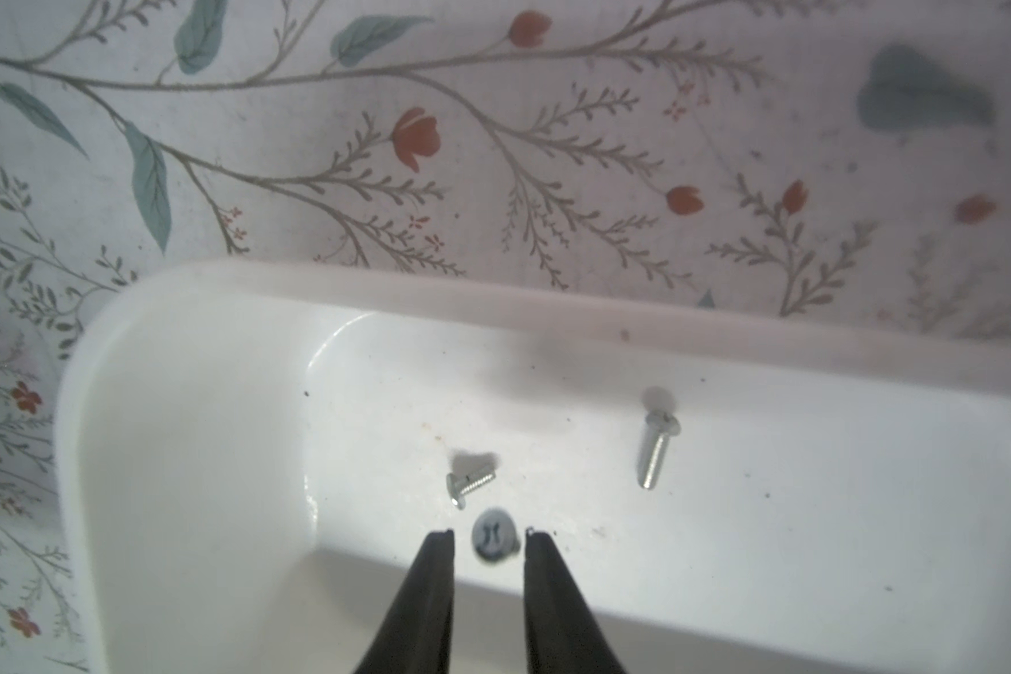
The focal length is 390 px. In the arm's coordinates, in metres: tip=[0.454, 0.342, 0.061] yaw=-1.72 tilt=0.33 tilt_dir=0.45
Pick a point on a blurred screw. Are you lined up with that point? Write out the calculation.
Blurred screw: pixel (496, 543)
Going straight down, the gripper lands at: (510, 473)
Gap right in the picture ≈ -0.005 m
Gap up in the picture ≈ -0.026 m
Picture right, in the arm's axes = (cos(yaw), sin(yaw)) = (cos(-1.72), sin(-1.72)) = (-0.149, -0.989)
Picture up, in the arm's axes = (-sin(yaw), cos(yaw)) = (0.989, -0.149)
Move = gap right · picture right + gap up · picture up = -0.005 · (-0.149, -0.989) + (-0.026) · (0.989, -0.149) = (-0.025, 0.009) m
Target = tip + move = (0.454, 0.342) + (-0.025, 0.009) = (0.429, 0.351) m
Distance to move = √((-0.025)² + 0.009²) = 0.027 m
Lined up (within 0.02 m)? 0.027 ≥ 0.02, so no
